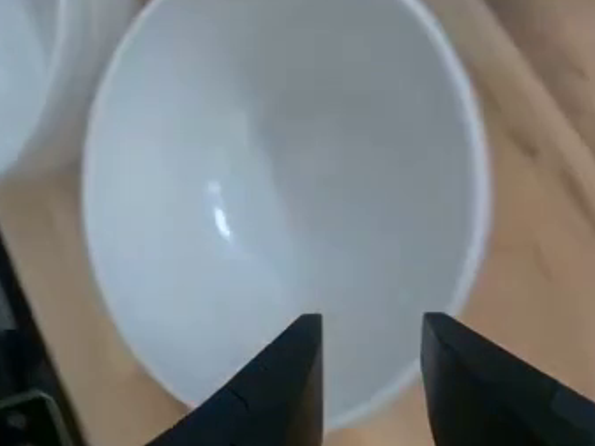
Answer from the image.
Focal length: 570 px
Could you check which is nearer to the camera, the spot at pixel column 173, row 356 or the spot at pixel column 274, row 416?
The spot at pixel column 274, row 416.

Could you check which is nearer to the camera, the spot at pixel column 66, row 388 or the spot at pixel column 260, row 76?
The spot at pixel column 260, row 76.

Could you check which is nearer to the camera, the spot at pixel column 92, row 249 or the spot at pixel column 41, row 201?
The spot at pixel column 92, row 249.

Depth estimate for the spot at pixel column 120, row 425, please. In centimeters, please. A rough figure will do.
34 cm.

